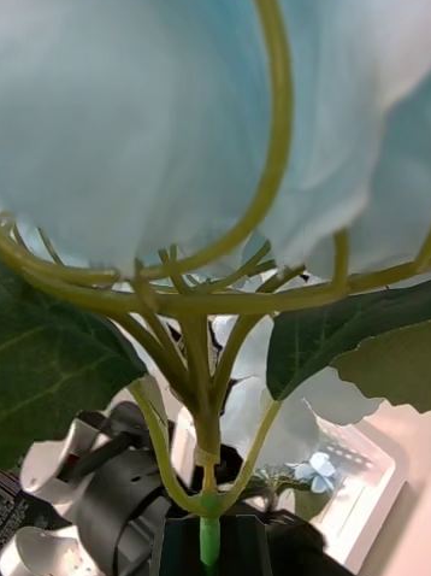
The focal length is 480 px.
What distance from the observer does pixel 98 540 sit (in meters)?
0.302

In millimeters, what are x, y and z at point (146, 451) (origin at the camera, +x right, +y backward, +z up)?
(-50, -341, -119)

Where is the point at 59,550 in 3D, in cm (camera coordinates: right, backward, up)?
(-12.2, -36.1, -20.5)

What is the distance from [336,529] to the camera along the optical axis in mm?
607

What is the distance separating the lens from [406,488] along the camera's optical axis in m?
0.568

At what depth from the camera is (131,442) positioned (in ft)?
1.177

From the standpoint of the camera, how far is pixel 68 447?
0.361 m

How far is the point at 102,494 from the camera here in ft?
1.039

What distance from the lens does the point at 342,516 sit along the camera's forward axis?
0.613 m

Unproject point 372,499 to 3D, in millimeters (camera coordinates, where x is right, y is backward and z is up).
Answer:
(181, -543, -244)

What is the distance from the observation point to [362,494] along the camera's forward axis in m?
0.607

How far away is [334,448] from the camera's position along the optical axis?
705 millimetres
